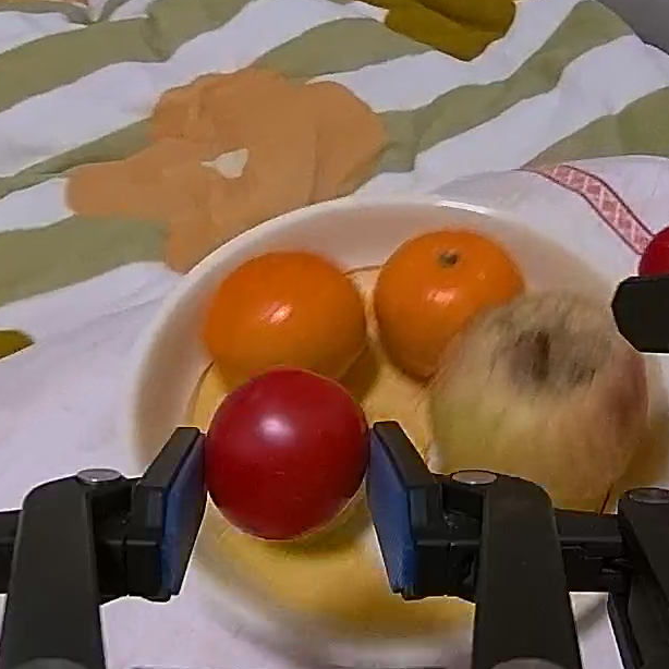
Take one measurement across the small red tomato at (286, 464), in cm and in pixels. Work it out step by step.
Actual span ~ 3.1 cm
Edge pixels: (286, 368), (286, 538)
Span in the image = 538 - 368 = 170 px
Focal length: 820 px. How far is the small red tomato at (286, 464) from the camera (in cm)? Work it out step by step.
Depth = focal length * actual span / span in the image = 820 * 3.1 / 170 = 15.0 cm
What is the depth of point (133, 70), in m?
0.786
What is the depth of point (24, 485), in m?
0.298
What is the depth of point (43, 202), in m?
0.687
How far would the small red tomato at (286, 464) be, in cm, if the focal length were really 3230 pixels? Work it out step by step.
Depth = focal length * actual span / span in the image = 3230 * 3.1 / 170 = 58.9 cm
